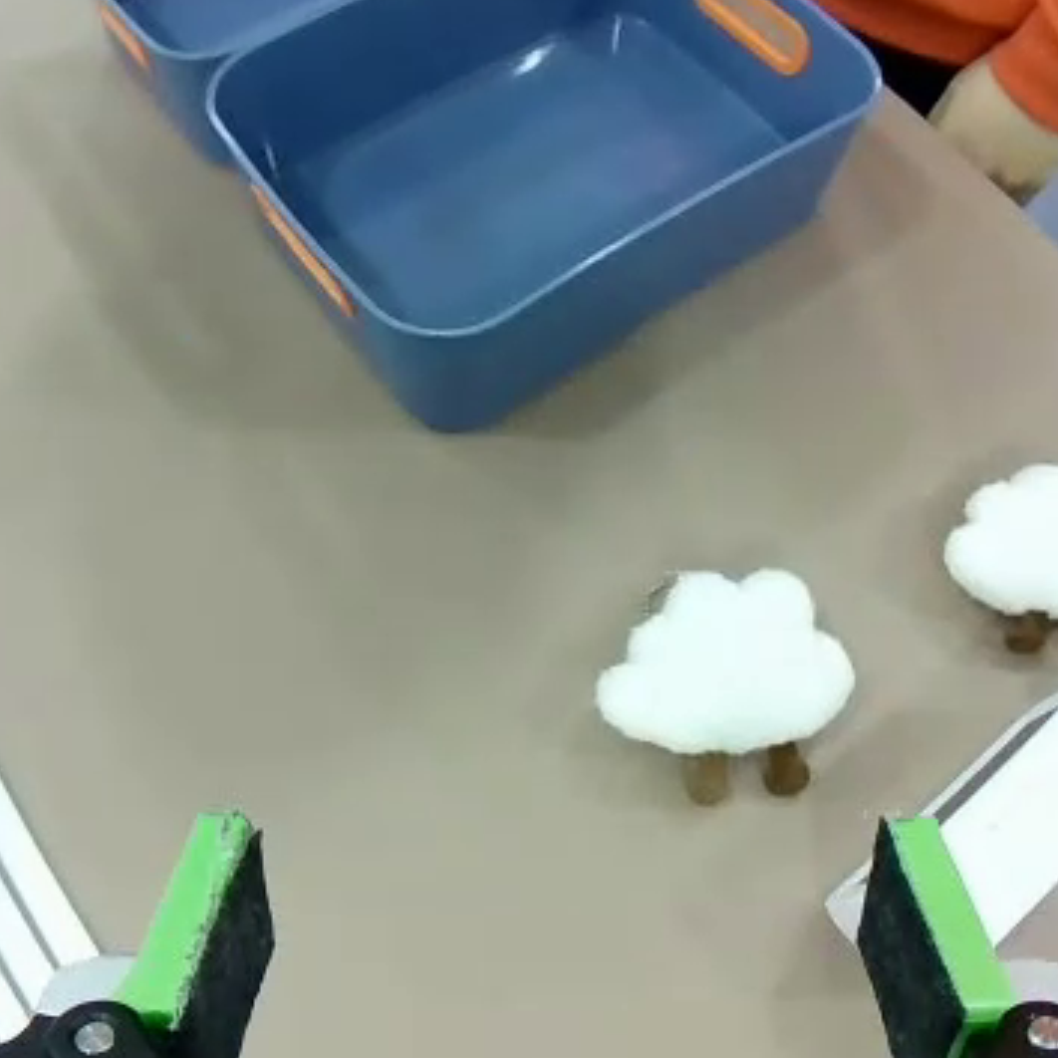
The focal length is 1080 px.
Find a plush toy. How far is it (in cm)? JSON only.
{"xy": [727, 673], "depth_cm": 42.1}
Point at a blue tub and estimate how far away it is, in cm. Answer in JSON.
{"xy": [521, 144], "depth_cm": 55.4}
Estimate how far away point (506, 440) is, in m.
0.496
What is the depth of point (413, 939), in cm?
41.5
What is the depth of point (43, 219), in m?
0.539
